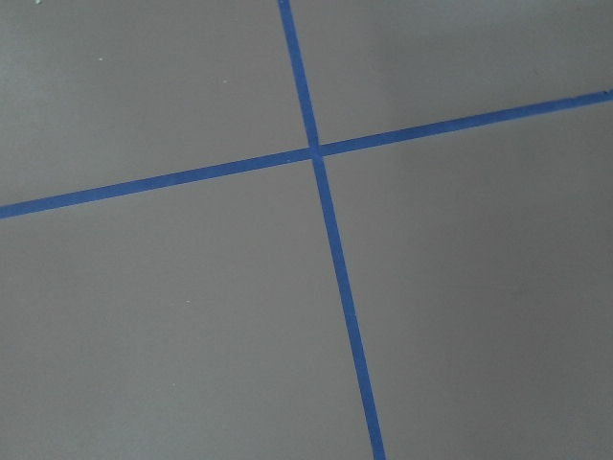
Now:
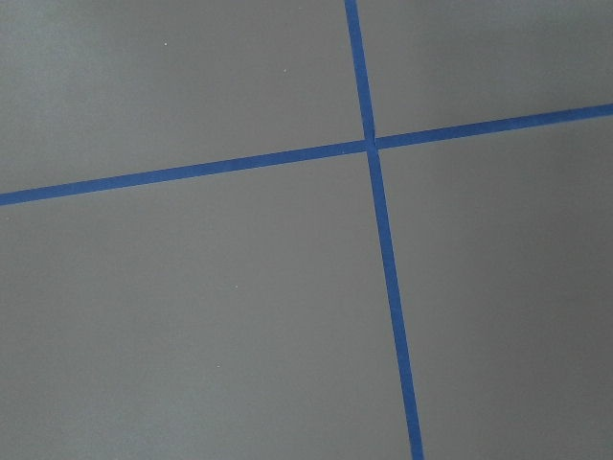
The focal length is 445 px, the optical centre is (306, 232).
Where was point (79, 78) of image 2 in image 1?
[10, 96]
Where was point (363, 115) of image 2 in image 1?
[306, 123]
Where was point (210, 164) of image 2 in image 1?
[153, 178]
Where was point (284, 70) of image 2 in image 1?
[225, 81]
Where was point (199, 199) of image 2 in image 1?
[144, 215]
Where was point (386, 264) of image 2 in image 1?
[337, 270]
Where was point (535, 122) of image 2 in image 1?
[472, 123]
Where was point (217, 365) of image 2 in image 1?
[172, 384]
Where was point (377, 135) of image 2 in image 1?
[321, 142]
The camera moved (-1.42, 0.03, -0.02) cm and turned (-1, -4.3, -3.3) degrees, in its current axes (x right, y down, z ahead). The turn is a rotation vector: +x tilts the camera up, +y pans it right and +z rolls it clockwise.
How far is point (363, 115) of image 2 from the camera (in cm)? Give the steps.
Same point in image 1: (306, 123)
Lens distortion: small
Without the rotation = (306, 123) rotated by (1, 4.3, 3.3) degrees = (346, 115)
Disparity in x = 346 - 363 = -17 px
Pixels from centre = 346 - 306 = 40 px
Depth = (focal length * move right - pixels from centre * move ahead) / disparity = (445 * (-1.42) - 40 * (-0.02)) / (-17) = (-631.9 - (-0.8)) / (-17) = -631.1 / (-17) = 37.1 cm
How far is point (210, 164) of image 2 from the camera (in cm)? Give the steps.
Same point in image 1: (153, 178)
Lens distortion: small
Without the rotation = (153, 178) rotated by (1, 4.3, 3.3) degrees = (193, 164)
Disparity in x = 193 - 210 = -17 px
Pixels from centre = 193 - 306 = -113 px
Depth = (focal length * move right - pixels from centre * move ahead) / disparity = (445 * (-1.42) - (-113) * (-0.02)) / (-17) = (-631.9 - 2.26) / (-17) = -634.16 / (-17) = 37.3 cm
